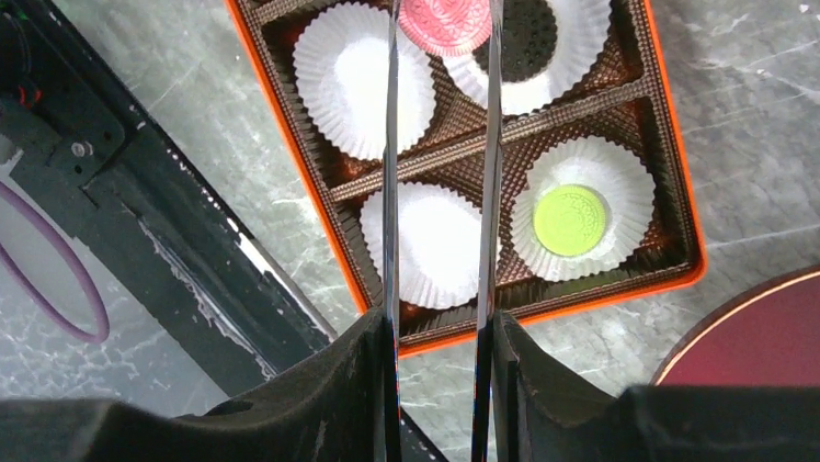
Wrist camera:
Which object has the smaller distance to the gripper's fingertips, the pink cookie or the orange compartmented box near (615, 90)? pink cookie
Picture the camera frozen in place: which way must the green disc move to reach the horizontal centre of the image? left
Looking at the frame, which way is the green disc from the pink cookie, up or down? down
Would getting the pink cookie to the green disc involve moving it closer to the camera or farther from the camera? farther
